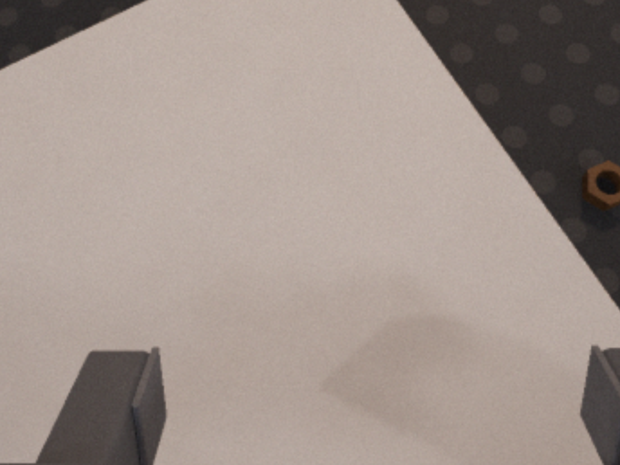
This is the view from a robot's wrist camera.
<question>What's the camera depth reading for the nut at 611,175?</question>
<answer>Somewhere near 222 mm.</answer>
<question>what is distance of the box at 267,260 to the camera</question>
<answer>203 mm, roughly.</answer>
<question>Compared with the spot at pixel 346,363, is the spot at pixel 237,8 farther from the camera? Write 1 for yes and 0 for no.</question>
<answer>1</answer>
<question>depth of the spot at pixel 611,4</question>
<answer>The depth is 244 mm.</answer>
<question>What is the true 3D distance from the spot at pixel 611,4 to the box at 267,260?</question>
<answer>It comes to 154 mm.</answer>
